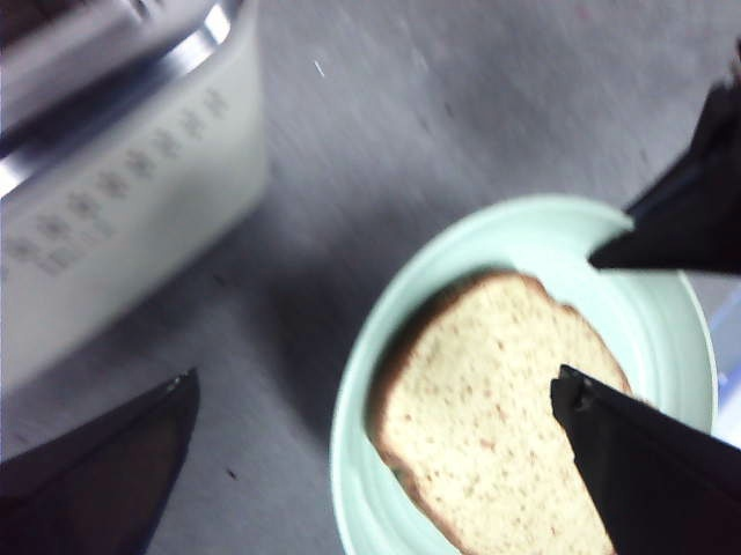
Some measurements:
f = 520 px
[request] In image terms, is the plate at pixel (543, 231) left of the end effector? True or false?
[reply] false
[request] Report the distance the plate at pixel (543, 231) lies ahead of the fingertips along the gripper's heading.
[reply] ~8.8 centimeters
